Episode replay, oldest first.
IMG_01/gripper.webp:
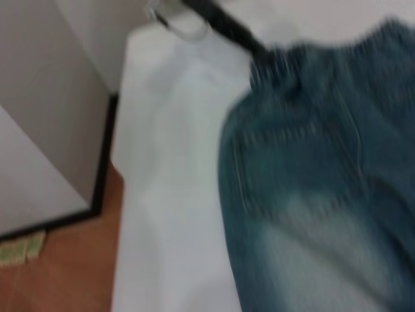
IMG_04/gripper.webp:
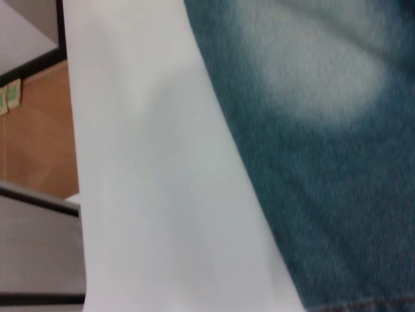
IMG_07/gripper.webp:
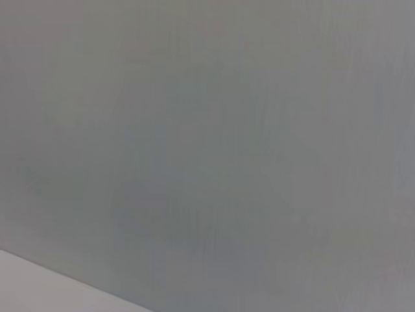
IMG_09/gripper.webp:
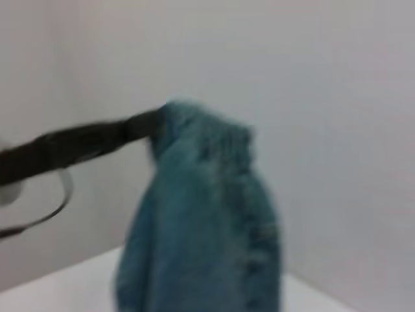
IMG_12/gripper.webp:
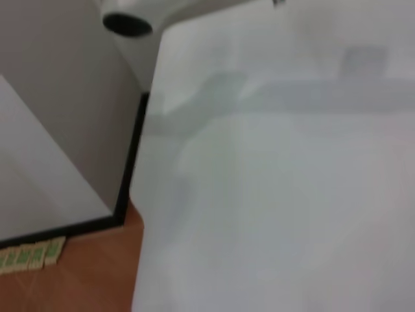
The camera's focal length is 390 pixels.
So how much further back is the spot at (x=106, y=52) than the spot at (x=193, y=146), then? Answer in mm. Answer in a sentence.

Taking the spot at (x=193, y=146) as the reference, the spot at (x=106, y=52) is farther away by 1027 mm.

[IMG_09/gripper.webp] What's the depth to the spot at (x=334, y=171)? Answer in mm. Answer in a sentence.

The spot at (x=334, y=171) has a depth from the camera of 437 mm.

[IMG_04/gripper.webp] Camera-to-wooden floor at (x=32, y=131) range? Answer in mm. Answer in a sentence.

The camera is separated from the wooden floor at (x=32, y=131) by 1341 mm.

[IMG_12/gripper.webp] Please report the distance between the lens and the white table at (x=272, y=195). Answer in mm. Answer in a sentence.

The white table at (x=272, y=195) sits 339 mm from the camera.

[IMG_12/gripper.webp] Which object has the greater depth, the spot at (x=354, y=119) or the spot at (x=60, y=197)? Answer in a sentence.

Given the spot at (x=354, y=119) and the spot at (x=60, y=197), the farther one from the lens is the spot at (x=60, y=197).

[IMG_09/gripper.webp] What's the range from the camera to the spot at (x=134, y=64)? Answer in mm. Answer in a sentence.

The distance from the camera to the spot at (x=134, y=64) is 787 mm.

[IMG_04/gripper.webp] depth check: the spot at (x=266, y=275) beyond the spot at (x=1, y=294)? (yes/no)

no

